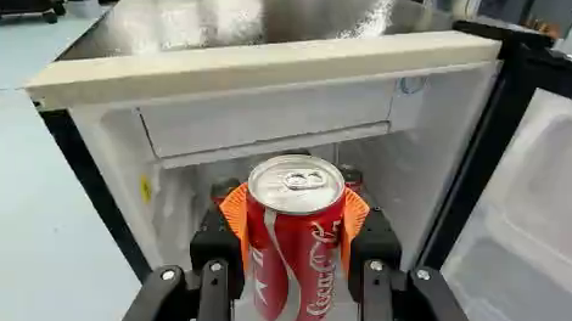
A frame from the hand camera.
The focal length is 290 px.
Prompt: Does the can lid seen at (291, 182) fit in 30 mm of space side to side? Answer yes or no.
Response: No

